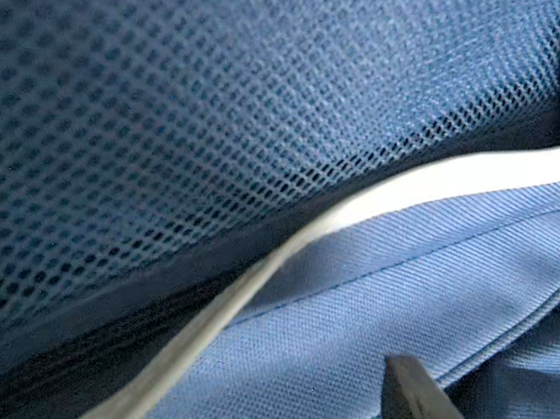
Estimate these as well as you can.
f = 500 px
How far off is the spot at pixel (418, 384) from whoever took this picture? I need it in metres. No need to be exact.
0.09 metres
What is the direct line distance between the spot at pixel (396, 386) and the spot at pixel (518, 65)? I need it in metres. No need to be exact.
0.06 metres
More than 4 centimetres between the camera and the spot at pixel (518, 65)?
yes
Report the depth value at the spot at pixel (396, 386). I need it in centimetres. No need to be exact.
9 centimetres
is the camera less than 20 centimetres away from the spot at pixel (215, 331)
yes
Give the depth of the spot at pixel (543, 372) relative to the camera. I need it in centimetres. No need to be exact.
18 centimetres
